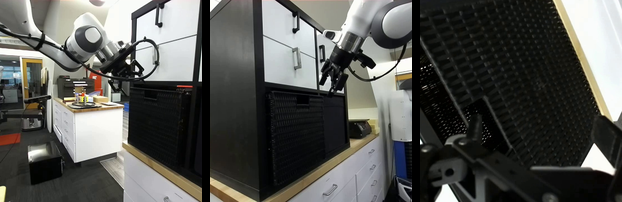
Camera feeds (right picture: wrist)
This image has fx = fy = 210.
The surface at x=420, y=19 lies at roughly 217 mm from the camera.
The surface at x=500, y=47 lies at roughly 296 mm from the camera.
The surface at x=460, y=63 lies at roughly 240 mm from the camera.
